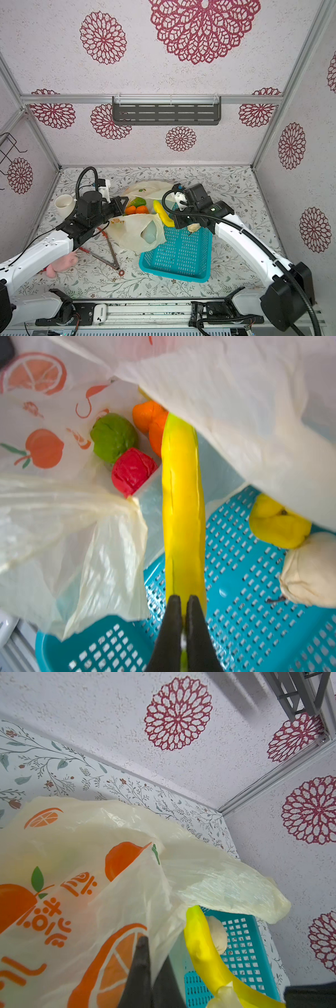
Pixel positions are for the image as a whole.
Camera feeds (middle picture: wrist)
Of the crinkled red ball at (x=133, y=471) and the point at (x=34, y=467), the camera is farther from the crinkled red ball at (x=133, y=471).
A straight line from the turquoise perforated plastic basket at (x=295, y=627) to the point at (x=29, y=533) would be 28.7 cm long.
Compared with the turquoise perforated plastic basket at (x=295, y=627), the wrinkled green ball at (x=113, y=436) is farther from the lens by 6.8 cm.
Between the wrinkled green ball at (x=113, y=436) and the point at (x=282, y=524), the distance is 25.4 cm.
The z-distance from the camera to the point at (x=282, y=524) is 19.0 cm.
